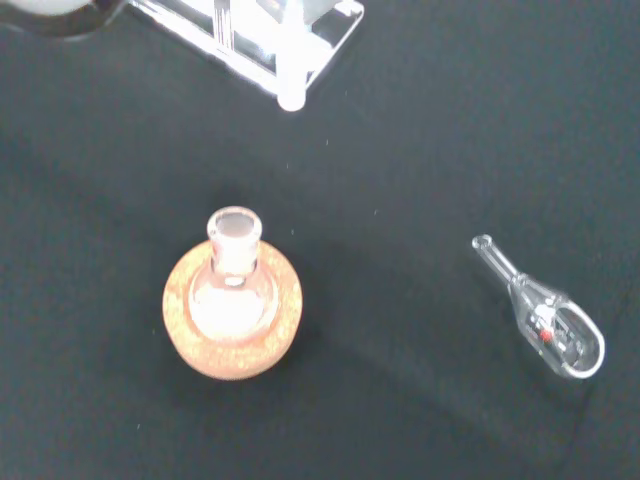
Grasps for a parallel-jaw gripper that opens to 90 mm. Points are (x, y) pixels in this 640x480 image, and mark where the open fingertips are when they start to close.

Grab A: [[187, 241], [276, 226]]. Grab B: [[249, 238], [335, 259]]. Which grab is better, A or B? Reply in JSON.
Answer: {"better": "A", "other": "finger_hits_object"}

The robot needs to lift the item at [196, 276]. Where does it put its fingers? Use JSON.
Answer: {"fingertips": [[168, 251], [298, 238]]}

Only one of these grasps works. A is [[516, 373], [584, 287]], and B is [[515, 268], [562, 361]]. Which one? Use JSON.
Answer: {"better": "A", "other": "too_narrow"}

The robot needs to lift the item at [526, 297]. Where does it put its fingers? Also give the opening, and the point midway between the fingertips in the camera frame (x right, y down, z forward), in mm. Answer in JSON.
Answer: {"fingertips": [[506, 334], [565, 290]], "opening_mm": 53, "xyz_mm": [135, 45, 389]}

